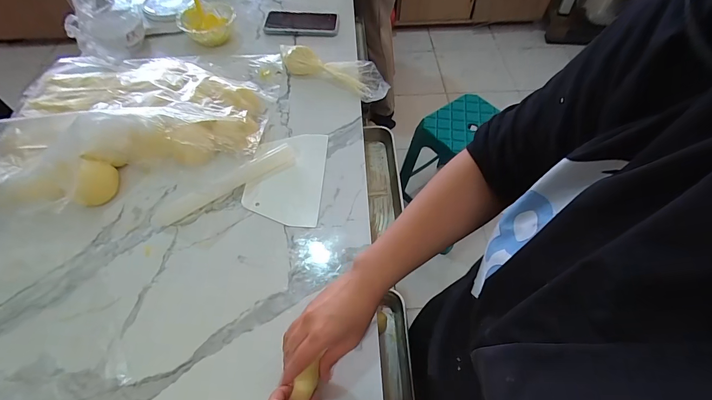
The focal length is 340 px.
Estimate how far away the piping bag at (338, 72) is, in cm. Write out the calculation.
Edge pixels: (280, 47), (389, 90)
Physical size ≈ 23.3 cm
Size in pixels = √((389 - 280)² + (90 - 47)²) = 117 px
Distance from the camera = focal length × physical size / size in pixels = 340 × 23.3 / 117 = 67.7 cm
